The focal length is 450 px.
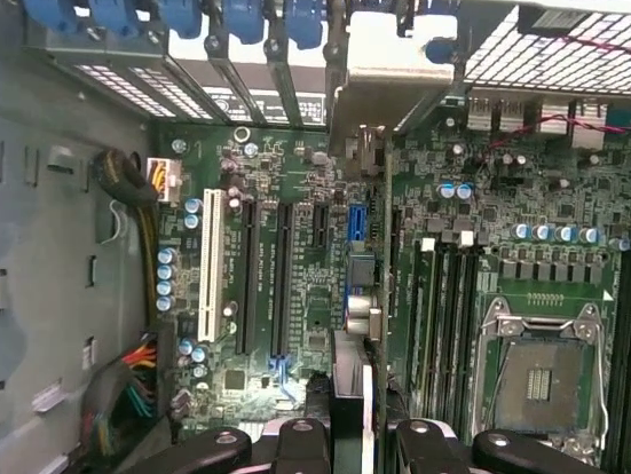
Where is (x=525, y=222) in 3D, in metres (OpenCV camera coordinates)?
(0.123, -0.008, 0.261)

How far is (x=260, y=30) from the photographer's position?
14.8 centimetres

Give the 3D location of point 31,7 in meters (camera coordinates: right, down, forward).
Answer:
(-0.088, -0.071, 0.144)

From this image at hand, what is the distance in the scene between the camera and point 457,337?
0.861ft

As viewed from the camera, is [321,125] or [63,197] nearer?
[63,197]

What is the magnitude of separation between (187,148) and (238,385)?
142 millimetres

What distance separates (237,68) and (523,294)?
20.3cm

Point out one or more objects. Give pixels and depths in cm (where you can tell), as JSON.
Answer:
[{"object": "open processor socket", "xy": [544, 372], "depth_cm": 26.2}, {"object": "green motherboard", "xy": [309, 178], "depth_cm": 26.4}, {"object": "gpu", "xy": [364, 350]}]

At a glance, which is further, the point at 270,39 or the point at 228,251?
the point at 228,251

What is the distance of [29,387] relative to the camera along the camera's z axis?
6.61 inches

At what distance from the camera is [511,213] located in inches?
10.28

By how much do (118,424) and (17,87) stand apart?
15.3 cm

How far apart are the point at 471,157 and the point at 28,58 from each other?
212mm

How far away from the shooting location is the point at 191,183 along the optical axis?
266 millimetres

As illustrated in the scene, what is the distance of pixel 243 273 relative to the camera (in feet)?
0.85

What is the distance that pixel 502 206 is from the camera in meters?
0.26

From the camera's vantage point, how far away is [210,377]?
0.876ft

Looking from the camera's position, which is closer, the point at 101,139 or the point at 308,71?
the point at 308,71
